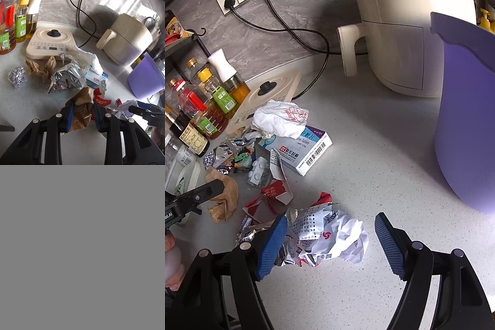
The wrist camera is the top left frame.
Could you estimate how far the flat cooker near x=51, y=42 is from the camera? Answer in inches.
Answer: 8.8 in.
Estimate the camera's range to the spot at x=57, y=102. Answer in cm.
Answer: 16.2 cm.
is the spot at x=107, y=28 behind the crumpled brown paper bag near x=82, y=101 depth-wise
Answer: Yes.
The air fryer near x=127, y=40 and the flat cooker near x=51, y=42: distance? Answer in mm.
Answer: 310 mm.
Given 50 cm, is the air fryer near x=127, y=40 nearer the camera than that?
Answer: Yes.
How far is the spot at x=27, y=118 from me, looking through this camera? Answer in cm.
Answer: 11.4 cm.
